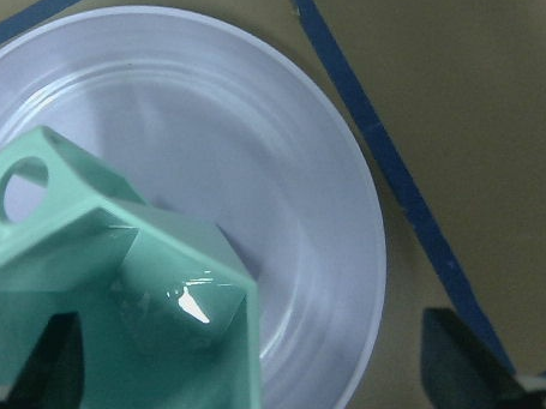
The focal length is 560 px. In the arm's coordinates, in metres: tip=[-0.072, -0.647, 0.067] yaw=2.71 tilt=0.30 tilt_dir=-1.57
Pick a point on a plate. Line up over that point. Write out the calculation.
Plate: at (219, 130)
Where the gripper would land: (248, 322)
Error right in the image: about -0.015 m
Error up in the image: about 0.066 m
Image right, in the arm's axes = (cos(yaw), sin(yaw)) = (cos(2.71), sin(2.71)) = (-0.908, 0.418)
Image up, in the arm's axes = (-sin(yaw), cos(yaw)) = (-0.418, -0.908)
Move = error right * image right + error up * image up = -0.015 * (-0.908, 0.418) + 0.066 * (-0.418, -0.908) = (-0.014, -0.066) m
New position = tip + move = (-0.072, -0.647) + (-0.014, -0.066) = (-0.086, -0.713) m
Length of the move = sqrt((-0.014)^2 + (-0.066)^2) = 0.067 m
Already lined up (within 0.02 m)? 0.067 >= 0.02, so no
